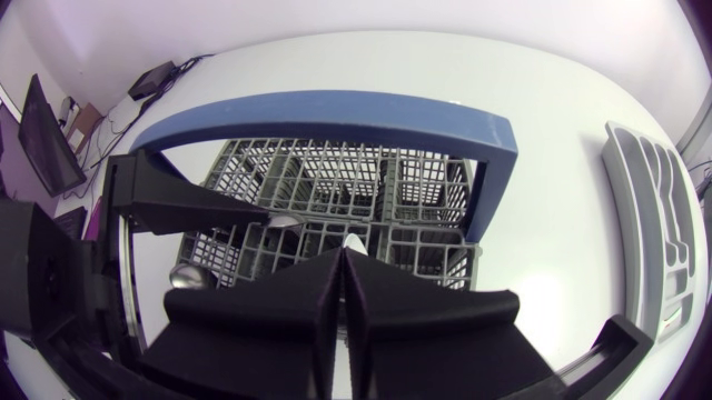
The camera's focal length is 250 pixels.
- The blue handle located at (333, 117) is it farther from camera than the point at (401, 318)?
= yes
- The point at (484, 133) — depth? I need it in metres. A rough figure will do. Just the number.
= 0.07
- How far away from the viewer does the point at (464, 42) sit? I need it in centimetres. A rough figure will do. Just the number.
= 44
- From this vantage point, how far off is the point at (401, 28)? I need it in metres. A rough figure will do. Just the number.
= 0.52
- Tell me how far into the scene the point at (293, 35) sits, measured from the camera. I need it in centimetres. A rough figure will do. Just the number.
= 59
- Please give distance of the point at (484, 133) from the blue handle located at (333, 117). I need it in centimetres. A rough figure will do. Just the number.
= 5
